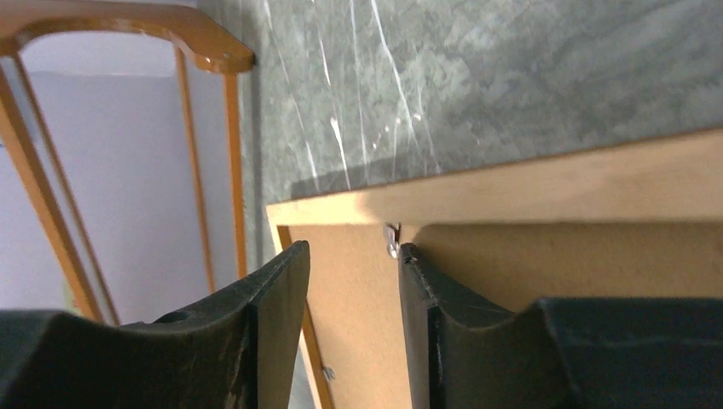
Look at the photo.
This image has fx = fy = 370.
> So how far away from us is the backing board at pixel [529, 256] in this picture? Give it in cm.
11.1 cm
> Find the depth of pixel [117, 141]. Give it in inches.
22.4 in
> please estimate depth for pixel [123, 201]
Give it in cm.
57.2 cm
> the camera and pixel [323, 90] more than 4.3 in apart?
Yes
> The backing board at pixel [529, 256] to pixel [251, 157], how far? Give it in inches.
10.9 in
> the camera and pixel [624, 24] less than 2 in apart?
No
